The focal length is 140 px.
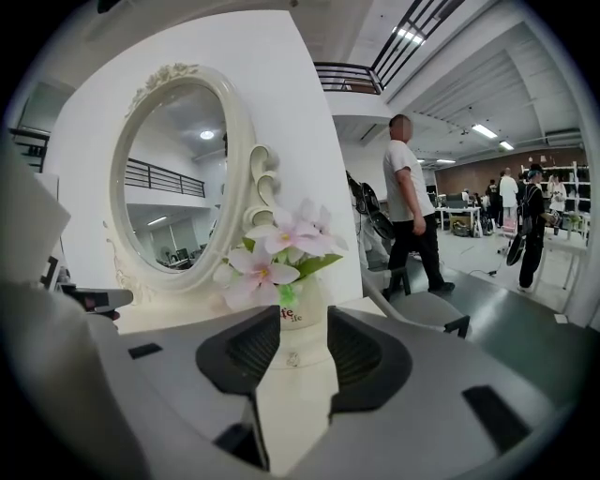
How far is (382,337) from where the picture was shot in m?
0.057

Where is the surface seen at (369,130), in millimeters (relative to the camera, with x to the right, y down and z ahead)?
(1464, -2350, 2490)

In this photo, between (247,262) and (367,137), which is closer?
(247,262)

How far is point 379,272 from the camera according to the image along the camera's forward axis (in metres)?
0.738

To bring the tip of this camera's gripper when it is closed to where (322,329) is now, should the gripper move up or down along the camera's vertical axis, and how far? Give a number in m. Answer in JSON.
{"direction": "down", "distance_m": 0.083}

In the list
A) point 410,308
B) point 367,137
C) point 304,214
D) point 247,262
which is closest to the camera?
point 247,262

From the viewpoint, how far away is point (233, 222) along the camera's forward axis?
265 millimetres

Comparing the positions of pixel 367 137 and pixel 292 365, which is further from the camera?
pixel 367 137

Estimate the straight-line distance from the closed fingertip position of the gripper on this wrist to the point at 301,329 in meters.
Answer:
0.123

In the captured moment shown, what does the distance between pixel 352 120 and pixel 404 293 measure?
8.262ft

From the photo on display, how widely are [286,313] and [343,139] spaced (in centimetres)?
370.2

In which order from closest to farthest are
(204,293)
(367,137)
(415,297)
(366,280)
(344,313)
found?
(344,313)
(204,293)
(366,280)
(415,297)
(367,137)

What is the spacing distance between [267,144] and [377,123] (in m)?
2.828

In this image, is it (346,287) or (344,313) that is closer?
(344,313)

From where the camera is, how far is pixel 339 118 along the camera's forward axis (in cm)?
177.9

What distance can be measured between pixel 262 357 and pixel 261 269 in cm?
7.4

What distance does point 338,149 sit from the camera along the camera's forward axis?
0.315m

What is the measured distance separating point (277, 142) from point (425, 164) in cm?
555.3

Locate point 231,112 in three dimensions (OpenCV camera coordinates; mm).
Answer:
(-155, -273, 230)

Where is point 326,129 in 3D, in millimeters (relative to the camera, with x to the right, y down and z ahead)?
(60, -271, 301)

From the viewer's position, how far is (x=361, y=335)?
65mm

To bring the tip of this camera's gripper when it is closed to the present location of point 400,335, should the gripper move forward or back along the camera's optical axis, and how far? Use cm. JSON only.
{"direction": "back", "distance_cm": 5.0}

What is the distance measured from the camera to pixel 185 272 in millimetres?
273

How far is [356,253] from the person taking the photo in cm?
35.2

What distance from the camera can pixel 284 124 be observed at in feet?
0.906

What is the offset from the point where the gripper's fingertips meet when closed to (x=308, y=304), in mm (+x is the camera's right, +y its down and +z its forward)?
(16, 42, 89)

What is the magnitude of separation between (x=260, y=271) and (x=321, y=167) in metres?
0.278
